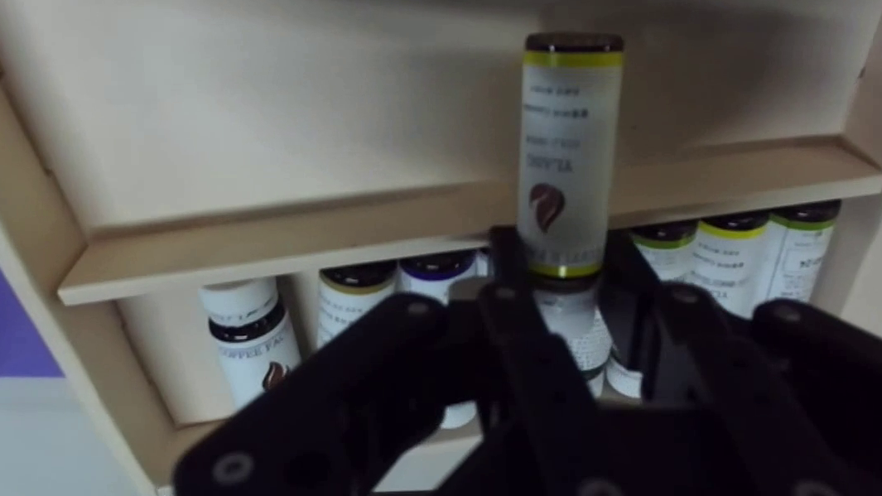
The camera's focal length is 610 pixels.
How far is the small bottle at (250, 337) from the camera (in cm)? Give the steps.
True size ≈ 2.3 cm
Edge pixels: (218, 348), (291, 324)
Apparent size = √((291 - 218)² + (348 - 324)²) = 77 px
Distance = focal length × true size / apparent size = 610 × 2.3 / 77 = 18.2 cm
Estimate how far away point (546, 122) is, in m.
0.14
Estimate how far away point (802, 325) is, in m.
0.12
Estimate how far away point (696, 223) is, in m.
0.20
